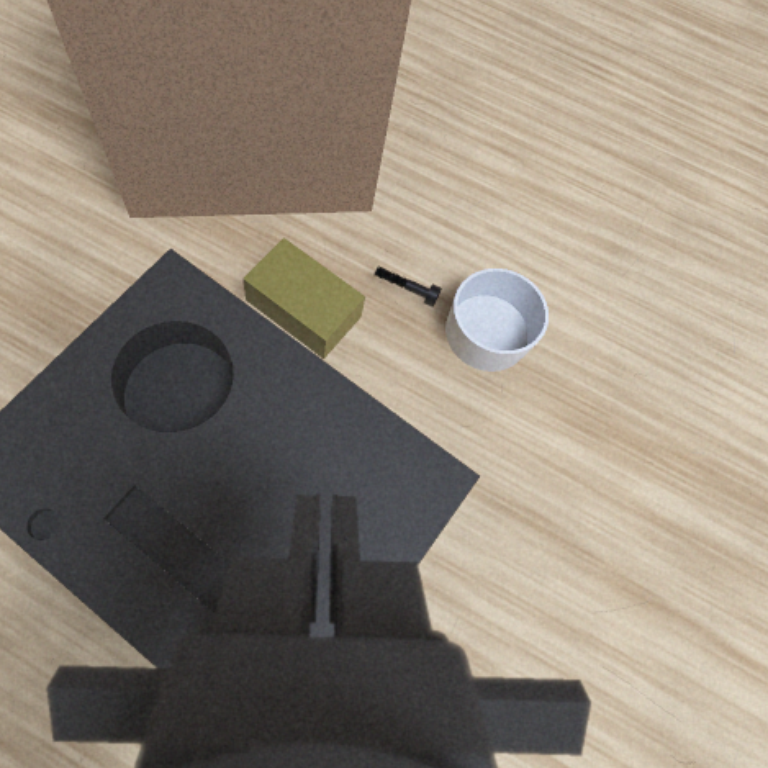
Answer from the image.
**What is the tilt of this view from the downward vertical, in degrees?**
23°.

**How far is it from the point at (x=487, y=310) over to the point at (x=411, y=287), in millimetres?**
43 mm.

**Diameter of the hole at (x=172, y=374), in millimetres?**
52 mm.

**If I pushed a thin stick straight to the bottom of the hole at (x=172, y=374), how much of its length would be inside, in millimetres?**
24 mm.

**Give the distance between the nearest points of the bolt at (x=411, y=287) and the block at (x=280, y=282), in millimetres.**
22 mm.

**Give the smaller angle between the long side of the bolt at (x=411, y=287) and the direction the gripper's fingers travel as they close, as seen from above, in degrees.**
24°.

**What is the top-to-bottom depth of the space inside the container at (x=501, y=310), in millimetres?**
23 mm.

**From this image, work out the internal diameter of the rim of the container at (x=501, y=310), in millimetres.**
44 mm.

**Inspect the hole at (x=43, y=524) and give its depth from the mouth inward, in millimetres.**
5 mm.

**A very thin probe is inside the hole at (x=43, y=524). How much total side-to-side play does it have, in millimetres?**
13 mm.

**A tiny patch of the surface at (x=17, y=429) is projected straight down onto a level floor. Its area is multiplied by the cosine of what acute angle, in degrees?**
0°.

